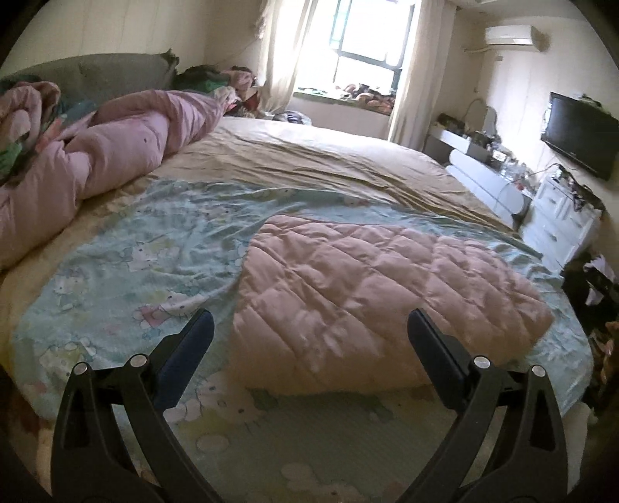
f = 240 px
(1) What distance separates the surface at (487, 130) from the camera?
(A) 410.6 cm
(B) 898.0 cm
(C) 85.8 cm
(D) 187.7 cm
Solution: (D)
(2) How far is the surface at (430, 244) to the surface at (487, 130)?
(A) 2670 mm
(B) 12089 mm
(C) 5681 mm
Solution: (A)
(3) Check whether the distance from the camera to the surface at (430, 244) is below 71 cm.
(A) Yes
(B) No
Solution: (A)
